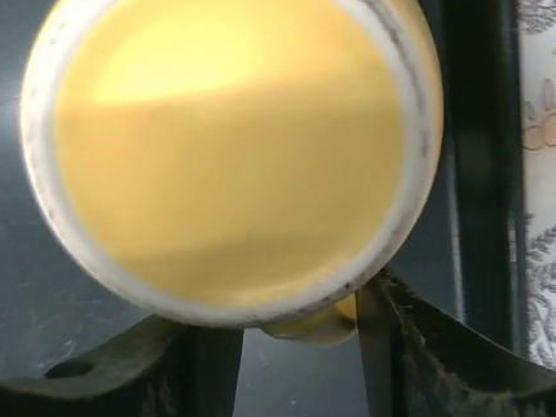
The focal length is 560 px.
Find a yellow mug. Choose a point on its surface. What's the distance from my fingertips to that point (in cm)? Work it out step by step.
Where the fingertips would meet: pixel (299, 264), depth ≈ 14.9 cm
Yellow mug: pixel (230, 99), depth ≈ 7.6 cm
Forward = object depth - fingertip depth = 7.6 - 14.9 = -7.3 cm
Right of the fingertips ≈ -0.9 cm
Down from the fingertips ≈ -3.1 cm
Distance = sqrt(forward^2 + right^2 + down^2) = sqrt((-7.3)^2 + (-0.9)^2 + (-3.1)^2) = 8.0 cm
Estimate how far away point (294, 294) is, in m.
0.084
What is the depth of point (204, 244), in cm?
8.1
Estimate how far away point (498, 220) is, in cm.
17.5
